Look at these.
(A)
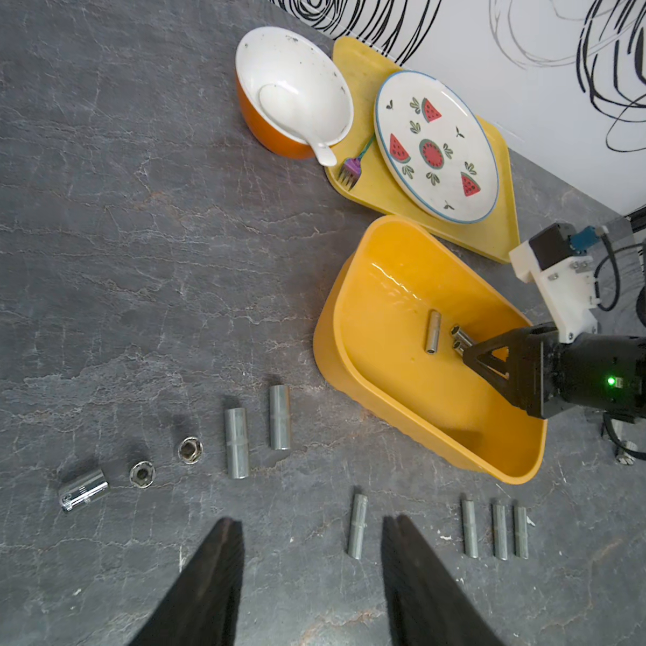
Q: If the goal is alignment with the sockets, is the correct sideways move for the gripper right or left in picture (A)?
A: right
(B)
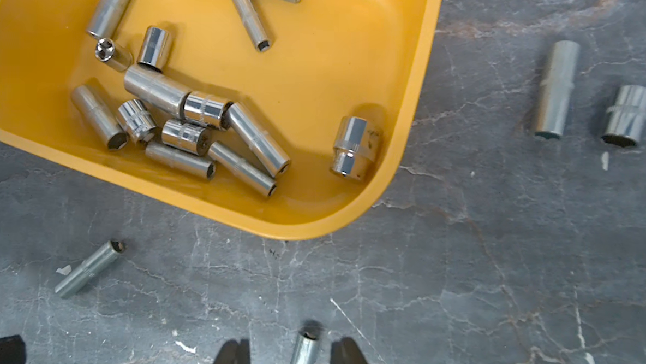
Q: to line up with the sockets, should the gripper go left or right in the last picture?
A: left
